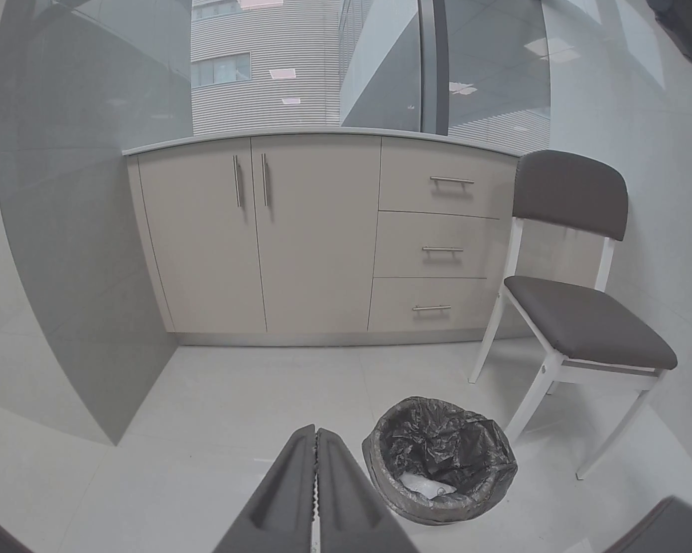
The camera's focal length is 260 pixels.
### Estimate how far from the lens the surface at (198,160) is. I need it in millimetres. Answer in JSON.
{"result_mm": 650}

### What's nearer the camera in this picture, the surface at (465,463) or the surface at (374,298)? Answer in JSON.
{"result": "surface at (465,463)"}

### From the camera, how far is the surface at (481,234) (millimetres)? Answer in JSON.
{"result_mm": 856}

